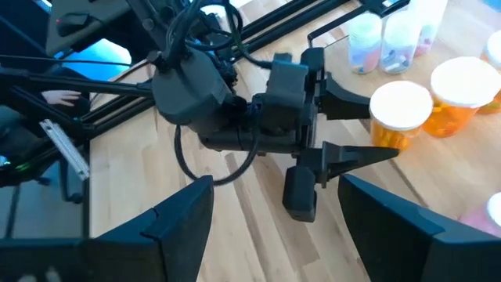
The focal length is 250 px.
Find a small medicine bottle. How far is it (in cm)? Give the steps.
Position in the image: (465, 82)
Endpoints: (433, 72), (473, 114)
Size in pixels = √((473 - 433)² + (114 - 72)²) = 58 px
Physical size ≈ 5.0 cm
Depth = focal length × physical size / size in pixels = 250 × 5.0 / 58 = 21.6 cm
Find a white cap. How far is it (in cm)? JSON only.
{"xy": [401, 106], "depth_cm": 21.0}
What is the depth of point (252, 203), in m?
0.430
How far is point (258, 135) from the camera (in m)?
0.245
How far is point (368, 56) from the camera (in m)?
0.285
